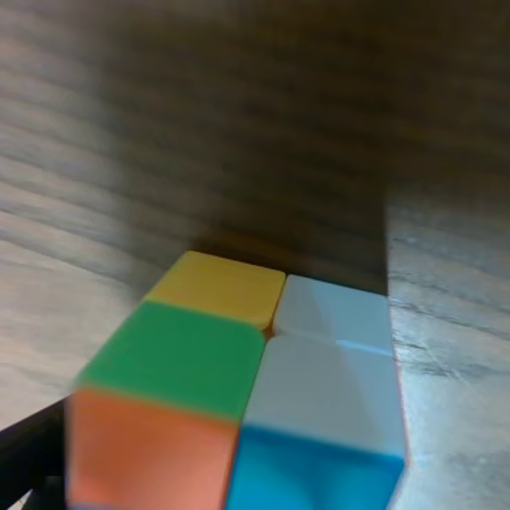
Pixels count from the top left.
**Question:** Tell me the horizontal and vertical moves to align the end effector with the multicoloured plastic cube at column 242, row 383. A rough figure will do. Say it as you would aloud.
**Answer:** left one centimetre / up two centimetres

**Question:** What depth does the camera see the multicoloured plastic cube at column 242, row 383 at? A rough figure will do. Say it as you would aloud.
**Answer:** seven centimetres

